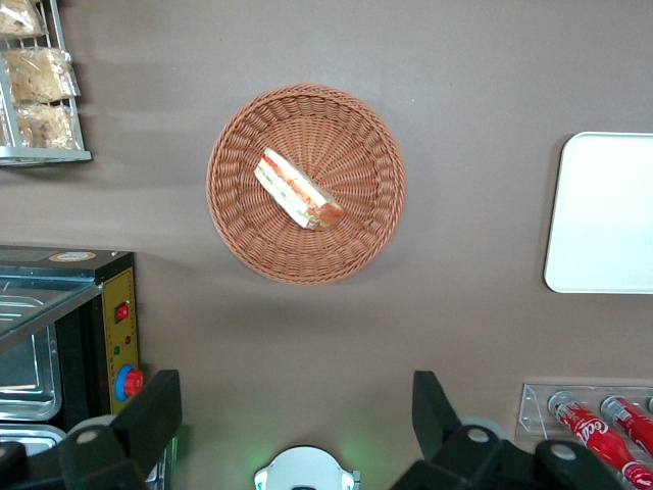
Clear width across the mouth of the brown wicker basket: 27.5 centimeters
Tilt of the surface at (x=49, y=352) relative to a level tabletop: 22°
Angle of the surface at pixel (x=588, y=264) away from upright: 90°
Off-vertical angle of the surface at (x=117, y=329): 1°
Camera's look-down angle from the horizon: 78°
